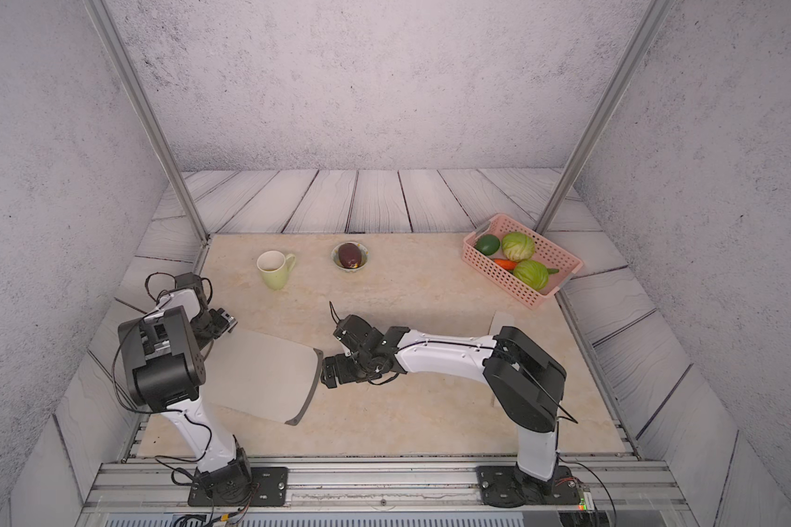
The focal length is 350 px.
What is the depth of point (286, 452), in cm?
79.7
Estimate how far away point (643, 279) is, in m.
0.83
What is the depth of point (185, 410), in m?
0.54
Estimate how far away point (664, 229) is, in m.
0.77
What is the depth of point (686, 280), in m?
0.72
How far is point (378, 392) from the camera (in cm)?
88.0
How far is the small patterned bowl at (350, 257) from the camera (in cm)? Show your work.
Endpoints: (331, 257), (368, 257)
Physical size ~ 11.6 cm
Apparent size = 368 - 331 = 37 px
Depth = focal length * physical size / apparent size = 350 * 11.6 / 37 = 109.7 cm
